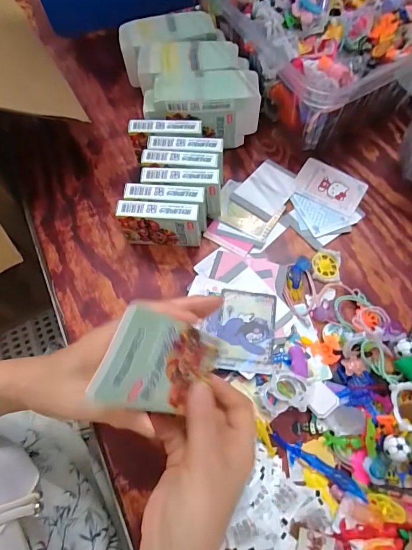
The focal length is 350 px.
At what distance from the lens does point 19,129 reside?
0.516 meters

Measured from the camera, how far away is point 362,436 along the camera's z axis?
33.6 centimetres

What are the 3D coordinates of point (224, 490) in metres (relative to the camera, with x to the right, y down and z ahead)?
(0.013, 0.147, 0.240)

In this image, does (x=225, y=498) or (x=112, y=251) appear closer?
(x=225, y=498)

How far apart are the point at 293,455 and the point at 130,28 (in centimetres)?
56.8

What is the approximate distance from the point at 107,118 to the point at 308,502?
55.8cm

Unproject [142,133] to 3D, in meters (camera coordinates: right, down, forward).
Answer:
(-0.079, -0.177, 0.443)

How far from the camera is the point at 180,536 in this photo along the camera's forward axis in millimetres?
223

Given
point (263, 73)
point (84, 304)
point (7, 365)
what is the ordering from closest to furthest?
1. point (7, 365)
2. point (84, 304)
3. point (263, 73)

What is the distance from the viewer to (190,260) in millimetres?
438

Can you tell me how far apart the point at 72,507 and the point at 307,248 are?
0.375 m

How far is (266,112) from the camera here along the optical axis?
52.9 cm

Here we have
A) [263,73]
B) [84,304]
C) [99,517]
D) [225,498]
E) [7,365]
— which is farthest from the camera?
[263,73]

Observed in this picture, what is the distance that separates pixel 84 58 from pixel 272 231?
44.5 cm

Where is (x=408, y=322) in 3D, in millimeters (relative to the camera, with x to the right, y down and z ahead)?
(226, 53, 394)

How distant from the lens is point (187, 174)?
41.0cm

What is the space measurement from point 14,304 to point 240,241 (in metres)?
0.474

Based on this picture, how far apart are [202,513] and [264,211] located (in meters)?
0.339

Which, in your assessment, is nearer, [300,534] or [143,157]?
[300,534]

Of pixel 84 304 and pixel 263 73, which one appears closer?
pixel 84 304

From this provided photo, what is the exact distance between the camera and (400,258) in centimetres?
43.3

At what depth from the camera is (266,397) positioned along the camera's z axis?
0.356 metres

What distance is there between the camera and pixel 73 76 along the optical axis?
560mm
